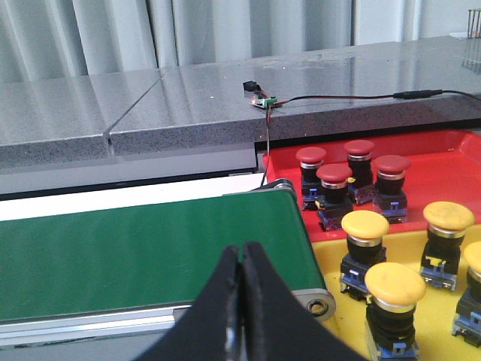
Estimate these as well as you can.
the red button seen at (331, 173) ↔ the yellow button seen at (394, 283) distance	167 millimeters
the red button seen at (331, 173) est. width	38 millimeters
